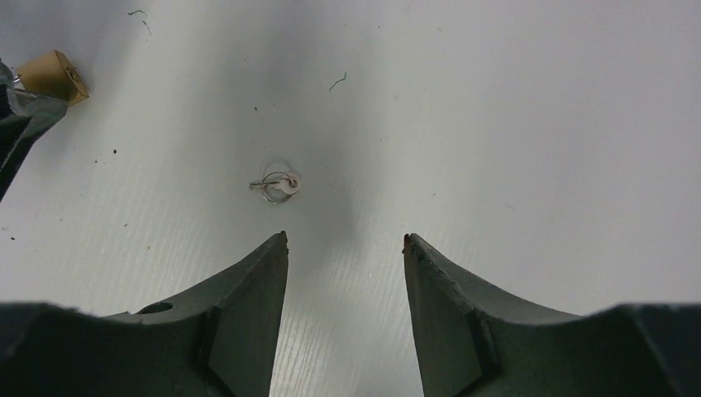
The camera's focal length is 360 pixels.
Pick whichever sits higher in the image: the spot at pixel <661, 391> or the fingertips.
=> the fingertips
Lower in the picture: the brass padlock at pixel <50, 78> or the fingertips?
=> the fingertips
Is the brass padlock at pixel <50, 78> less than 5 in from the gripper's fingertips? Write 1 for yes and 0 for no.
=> 0
